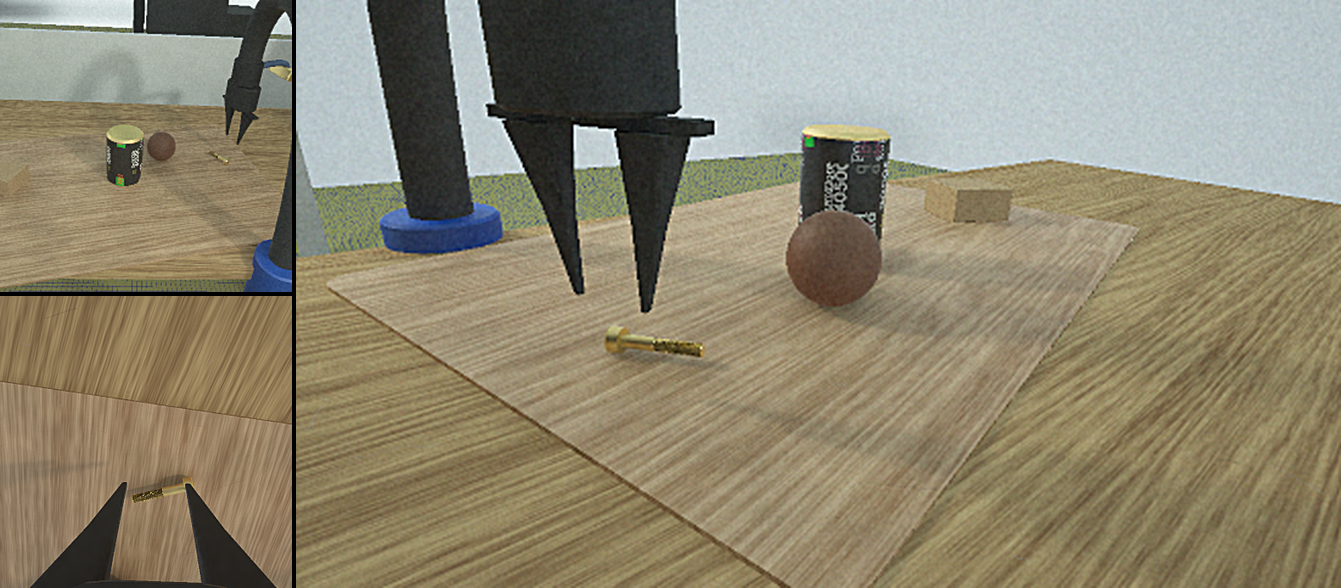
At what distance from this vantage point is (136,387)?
192mm

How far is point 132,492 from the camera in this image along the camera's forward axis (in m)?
0.23

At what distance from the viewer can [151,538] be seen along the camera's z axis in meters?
0.25

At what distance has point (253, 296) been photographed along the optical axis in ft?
0.52

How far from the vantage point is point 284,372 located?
0.590 ft

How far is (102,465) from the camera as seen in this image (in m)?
0.22

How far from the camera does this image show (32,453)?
221mm

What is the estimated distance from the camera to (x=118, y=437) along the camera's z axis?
0.21 meters
